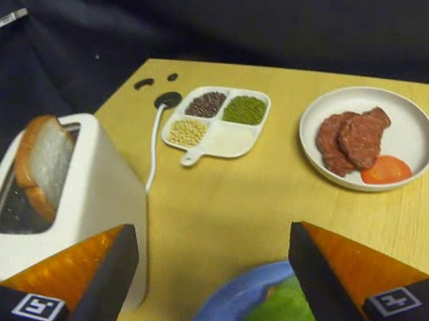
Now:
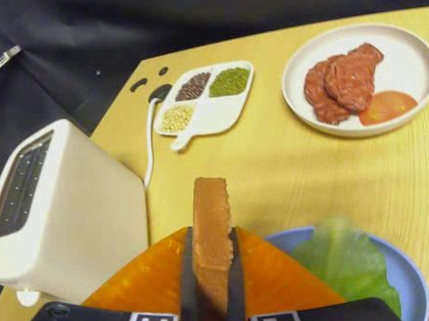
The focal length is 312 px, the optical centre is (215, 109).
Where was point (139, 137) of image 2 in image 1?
[142, 139]
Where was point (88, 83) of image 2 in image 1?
[84, 63]
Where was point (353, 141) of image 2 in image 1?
[352, 193]
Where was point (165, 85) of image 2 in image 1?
[174, 93]
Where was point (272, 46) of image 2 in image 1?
[287, 84]
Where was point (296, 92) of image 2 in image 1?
[309, 137]
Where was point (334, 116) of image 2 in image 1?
[342, 168]
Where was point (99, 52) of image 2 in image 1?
[106, 38]
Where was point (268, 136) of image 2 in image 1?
[276, 172]
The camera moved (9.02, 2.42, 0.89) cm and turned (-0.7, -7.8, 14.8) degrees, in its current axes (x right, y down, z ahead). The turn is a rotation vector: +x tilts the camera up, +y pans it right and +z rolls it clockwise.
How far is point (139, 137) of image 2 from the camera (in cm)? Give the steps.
Match in image 1: (142, 139)
Lens distortion: too large to triangulate
Depth by eye ≈ 52.9 cm
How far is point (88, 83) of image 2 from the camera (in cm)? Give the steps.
Match in image 1: (84, 63)
Lens distortion: too large to triangulate
Depth by eye ≈ 91.1 cm
